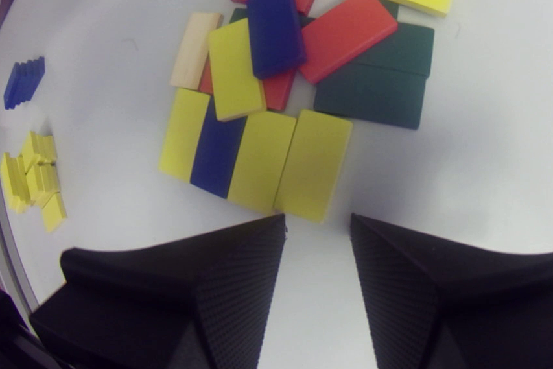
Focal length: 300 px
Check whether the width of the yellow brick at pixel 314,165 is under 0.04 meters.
Yes
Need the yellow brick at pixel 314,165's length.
It's 41 millimeters long.
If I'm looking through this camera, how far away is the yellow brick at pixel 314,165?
Its depth is about 115 millimeters.
